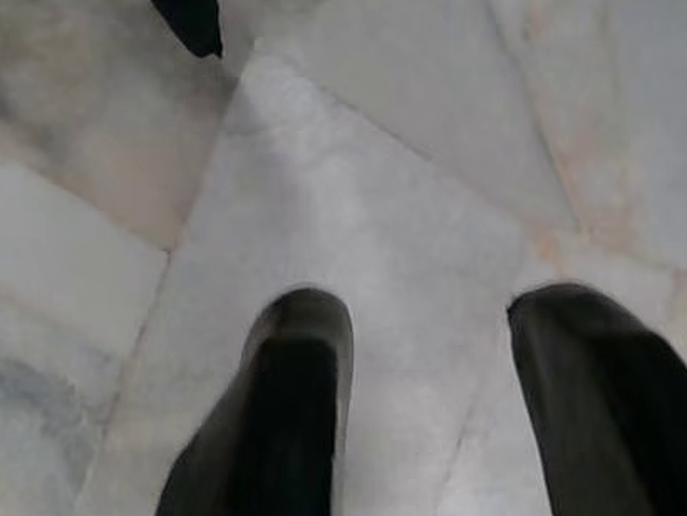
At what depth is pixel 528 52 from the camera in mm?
701

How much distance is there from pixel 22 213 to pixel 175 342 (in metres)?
0.210

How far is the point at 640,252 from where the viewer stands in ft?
2.223

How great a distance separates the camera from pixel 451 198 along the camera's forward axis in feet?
2.246

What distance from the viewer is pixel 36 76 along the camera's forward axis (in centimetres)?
70.4

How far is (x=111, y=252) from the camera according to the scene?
678 mm

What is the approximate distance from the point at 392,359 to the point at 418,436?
0.258ft

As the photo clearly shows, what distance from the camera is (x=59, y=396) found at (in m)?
0.662

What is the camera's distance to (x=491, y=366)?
66.6 cm

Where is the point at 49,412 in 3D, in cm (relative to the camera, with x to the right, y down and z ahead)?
(-29.2, 15.4, 66.0)

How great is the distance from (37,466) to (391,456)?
34.7 centimetres

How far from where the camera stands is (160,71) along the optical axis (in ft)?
2.298

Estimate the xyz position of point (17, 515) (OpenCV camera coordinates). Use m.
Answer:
(-0.319, 0.252, 0.650)

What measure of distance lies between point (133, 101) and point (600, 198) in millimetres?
492

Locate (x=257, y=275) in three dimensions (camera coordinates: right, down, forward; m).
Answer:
(-0.087, 0.018, 0.673)

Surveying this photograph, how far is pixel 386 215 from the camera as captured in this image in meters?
0.682

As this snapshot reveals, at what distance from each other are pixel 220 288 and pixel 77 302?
0.145 metres

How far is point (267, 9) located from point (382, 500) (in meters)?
0.516
